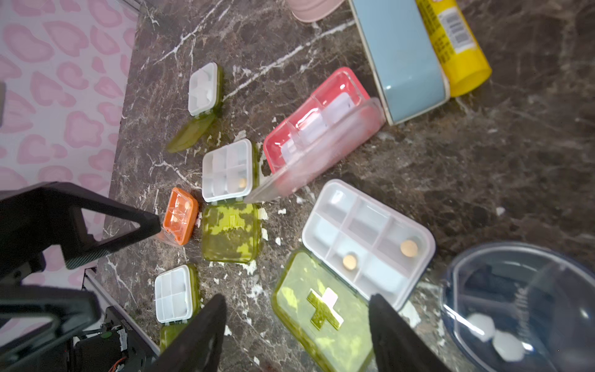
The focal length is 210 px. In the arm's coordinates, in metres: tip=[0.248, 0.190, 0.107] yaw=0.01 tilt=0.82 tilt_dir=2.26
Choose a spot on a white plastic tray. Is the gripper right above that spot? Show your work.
White plastic tray: at (367, 238)
Where the gripper would land: (355, 269)
Gap right in the image ≈ 0.010 m
Gap up in the image ≈ 0.023 m
Image right, in the arm's axes = (cos(yaw), sin(yaw)) = (cos(0.01), sin(0.01)) = (1.000, 0.010)
Image up, in the arm's axes = (-sin(yaw), cos(yaw)) = (-0.010, 1.000)
Move = gap right × image right + gap up × image up = 0.010 × (1.000, 0.010) + 0.023 × (-0.010, 1.000) = (0.010, 0.023) m
Goal = tip + move = (0.248, 0.190) + (0.010, 0.023) = (0.258, 0.213) m
Distance to move = √(0.010² + 0.023²) = 0.025 m
Lined up (within 0.02 m)? 0.025 ≥ 0.02, so no
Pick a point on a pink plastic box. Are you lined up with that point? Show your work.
Pink plastic box: at (321, 122)
Where the gripper would land: (355, 269)
Gap right in the image ≈ -0.033 m
Gap up in the image ≈ 0.125 m
Image right, in the arm's axes = (cos(yaw), sin(yaw)) = (cos(0.01), sin(0.01)) = (1.000, 0.010)
Image up, in the arm's axes = (-sin(yaw), cos(yaw)) = (-0.010, 1.000)
Move = gap right × image right + gap up × image up = -0.033 × (1.000, 0.010) + 0.125 × (-0.010, 1.000) = (-0.034, 0.125) m
Goal = tip + move = (0.248, 0.190) + (-0.034, 0.125) = (0.214, 0.315) m
Distance to move = √((-0.034)² + 0.125²) = 0.130 m
Lined up (within 0.02 m)? 0.130 ≥ 0.02, so no
